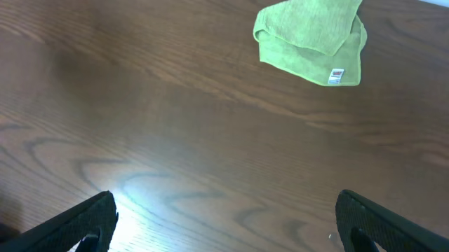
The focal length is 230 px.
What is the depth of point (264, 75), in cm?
47.6
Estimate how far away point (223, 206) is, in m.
0.427
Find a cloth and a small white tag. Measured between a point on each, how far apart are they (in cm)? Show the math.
Cloth: pixel (311, 31), depth ≈ 46.6 cm
Small white tag: pixel (337, 72), depth ≈ 45.6 cm
Gap in the image plane ≈ 9.9 cm
Depth gap = 46.6 - 45.6 = 1.0 cm
Distance = √(gap in the image plane² + depth gap²) = √(9.9² + 1.0²) = 10.0 cm
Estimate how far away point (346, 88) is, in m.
0.467
